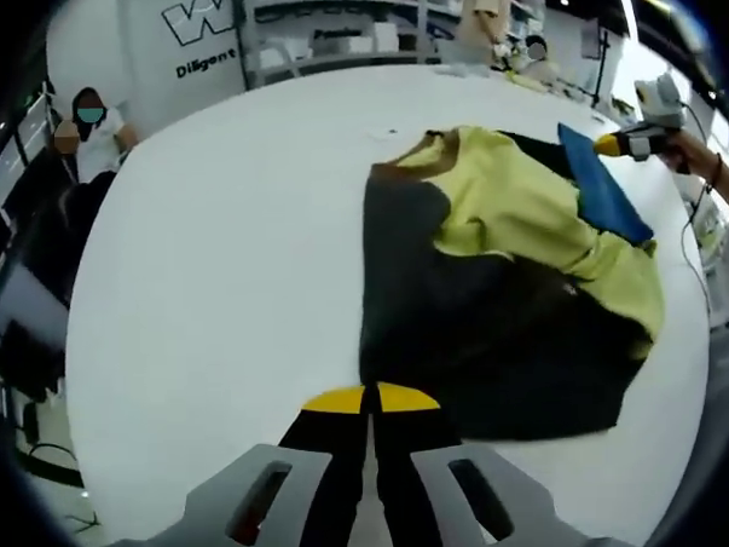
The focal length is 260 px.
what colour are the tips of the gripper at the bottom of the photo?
the gripper tips are yellow.

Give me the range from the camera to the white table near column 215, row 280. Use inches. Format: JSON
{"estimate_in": 6.6}

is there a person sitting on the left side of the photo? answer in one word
yes

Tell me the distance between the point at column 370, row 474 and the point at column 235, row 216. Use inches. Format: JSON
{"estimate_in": 8.8}

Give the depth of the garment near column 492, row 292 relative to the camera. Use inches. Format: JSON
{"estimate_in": 5.1}

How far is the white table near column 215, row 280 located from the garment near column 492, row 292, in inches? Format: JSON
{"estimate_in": 7.3}

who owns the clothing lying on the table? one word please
unknown

